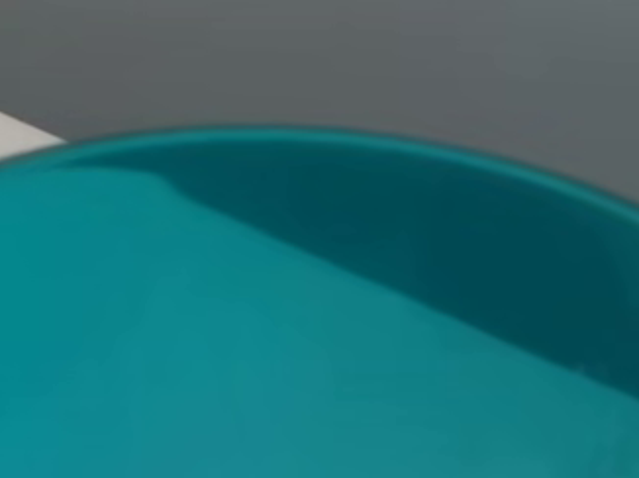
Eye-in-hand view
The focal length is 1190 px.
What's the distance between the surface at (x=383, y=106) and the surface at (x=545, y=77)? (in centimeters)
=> about 6.6 centimeters
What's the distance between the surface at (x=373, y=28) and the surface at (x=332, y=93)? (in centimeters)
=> about 3.6 centimeters
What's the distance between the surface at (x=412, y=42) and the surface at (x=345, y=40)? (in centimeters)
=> about 2.7 centimeters
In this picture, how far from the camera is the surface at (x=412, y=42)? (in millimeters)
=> about 443 millimeters
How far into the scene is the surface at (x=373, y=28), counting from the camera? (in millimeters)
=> about 447 millimeters
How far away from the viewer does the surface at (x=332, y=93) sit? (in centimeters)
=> about 47.3 centimeters
